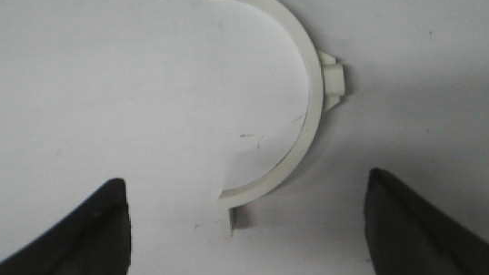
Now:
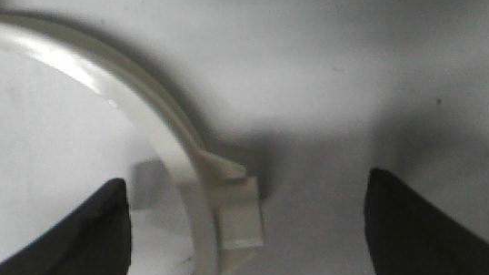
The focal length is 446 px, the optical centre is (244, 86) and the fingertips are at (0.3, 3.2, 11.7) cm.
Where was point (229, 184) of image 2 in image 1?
[328, 64]
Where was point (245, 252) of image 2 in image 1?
[335, 97]
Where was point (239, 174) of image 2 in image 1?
[332, 62]
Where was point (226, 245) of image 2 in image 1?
[327, 89]
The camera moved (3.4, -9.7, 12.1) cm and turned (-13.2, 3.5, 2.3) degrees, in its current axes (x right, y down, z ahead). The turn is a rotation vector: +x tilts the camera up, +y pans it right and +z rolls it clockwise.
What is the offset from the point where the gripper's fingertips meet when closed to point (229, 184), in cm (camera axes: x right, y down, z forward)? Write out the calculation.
Match in image 1: (328, 64)
Lens distortion: small
Corrected for the turn = (328, 64) rotated by (13.2, -3.5, -2.3) degrees = (300, -44)
Parallax in y = -44 - 184 = -228 px
Pixels from centre = -44 - 86 = -130 px
Depth = (focal length * move down - pixels from centre * move ahead) / parallax = (446 * (-9.7) - (-130) * 12.1) / (-228) = (-4326.2 - (-1573)) / (-228) = -2753.2 / (-228) = 12.1 cm
Right of the camera = (x - centre x) * depth / focal length = (229 - 244) * 12.1 / 446 = -0.4 cm
Down from the camera = (y - centre y) * depth / focal length = (184 - 86) * 12.1 / 446 = 2.7 cm
From the fingertips = (right, down, depth) - fingertips = (-0.4, 2.7, 12.1) - (0.3, 3.2, 11.7) = (-0.7, -0.5, 0.4) cm
Between the fingers? maybe
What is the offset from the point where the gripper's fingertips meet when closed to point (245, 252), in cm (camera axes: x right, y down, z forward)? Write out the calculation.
Match in image 1: (335, 97)
Lens distortion: small
Corrected for the turn = (335, 97) rotated by (13.2, -3.5, -2.3) degrees = (307, -10)
Parallax in y = -10 - 252 = -262 px
Pixels from centre = -10 - 86 = -96 px
Depth = (focal length * move down - pixels from centre * move ahead) / parallax = (446 * (-9.7) - (-96) * 12.1) / (-262) = (-4326.2 - (-1161.6)) / (-262) = -3164.6 / (-262) = 12.1 cm
Right of the camera = (x - centre x) * depth / focal length = (245 - 244) * 12.1 / 446 = 0.0 cm
Down from the camera = (y - centre y) * depth / focal length = (252 - 86) * 12.1 / 446 = 4.5 cm
From the fingertips = (right, down, depth) - fingertips = (0.0, 4.5, 12.1) - (0.3, 3.2, 11.7) = (-0.3, 1.3, 0.4) cm
Between the fingers? maybe
